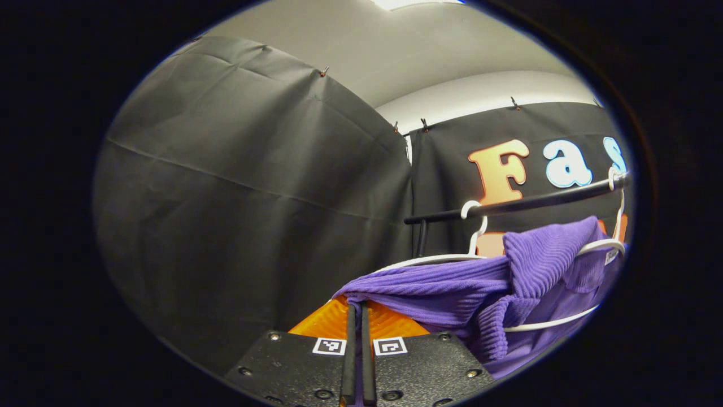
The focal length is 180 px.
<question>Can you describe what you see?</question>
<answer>My gripper is at a purple ribbed garment with white hangers by a black rail, with black sheeting and large colourful letters behind.</answer>
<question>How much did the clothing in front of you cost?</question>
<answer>I can't tell from the photo.</answer>
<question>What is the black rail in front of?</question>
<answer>A black backdrop with big letters</answer>
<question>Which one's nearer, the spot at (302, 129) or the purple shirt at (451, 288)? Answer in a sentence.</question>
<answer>That would be the purple shirt at (451, 288).</answer>
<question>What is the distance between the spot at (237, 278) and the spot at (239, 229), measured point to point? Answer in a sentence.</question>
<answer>It comes to 12.9 cm.</answer>
